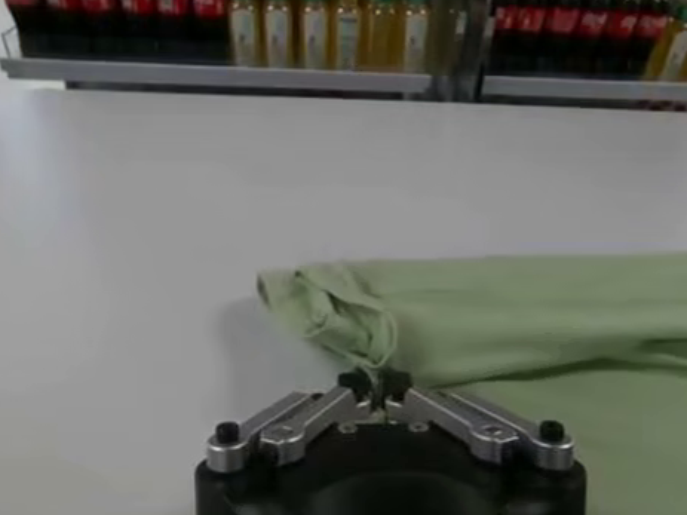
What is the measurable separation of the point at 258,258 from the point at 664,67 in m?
1.232

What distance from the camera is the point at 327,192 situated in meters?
0.414

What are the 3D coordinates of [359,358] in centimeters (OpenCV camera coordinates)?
(0.9, 5.3, 25.7)

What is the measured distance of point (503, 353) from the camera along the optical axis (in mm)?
252

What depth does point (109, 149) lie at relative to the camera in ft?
1.510

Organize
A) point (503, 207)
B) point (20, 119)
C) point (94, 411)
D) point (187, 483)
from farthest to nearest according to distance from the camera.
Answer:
point (20, 119), point (503, 207), point (94, 411), point (187, 483)

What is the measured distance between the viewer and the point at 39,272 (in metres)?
0.299

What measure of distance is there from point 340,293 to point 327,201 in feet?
0.482

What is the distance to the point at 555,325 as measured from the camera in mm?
259

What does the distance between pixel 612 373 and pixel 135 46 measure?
1066 mm

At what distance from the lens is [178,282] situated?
30.0 centimetres

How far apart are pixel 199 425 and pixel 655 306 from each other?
0.263 m

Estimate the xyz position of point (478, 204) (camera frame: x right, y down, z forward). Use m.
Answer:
(0.114, -0.045, 0.413)

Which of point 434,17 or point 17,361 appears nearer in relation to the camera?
point 17,361

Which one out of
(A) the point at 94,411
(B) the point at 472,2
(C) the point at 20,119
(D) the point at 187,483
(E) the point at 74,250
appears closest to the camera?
(D) the point at 187,483

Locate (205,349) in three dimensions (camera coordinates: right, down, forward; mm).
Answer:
(-72, 48, 255)

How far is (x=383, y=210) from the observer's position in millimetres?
395

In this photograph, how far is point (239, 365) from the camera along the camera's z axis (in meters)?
0.248

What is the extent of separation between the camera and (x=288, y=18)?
1.007m

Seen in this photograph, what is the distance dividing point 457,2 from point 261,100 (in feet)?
1.848

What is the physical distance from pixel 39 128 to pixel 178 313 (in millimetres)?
342

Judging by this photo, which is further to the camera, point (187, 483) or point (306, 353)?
point (306, 353)
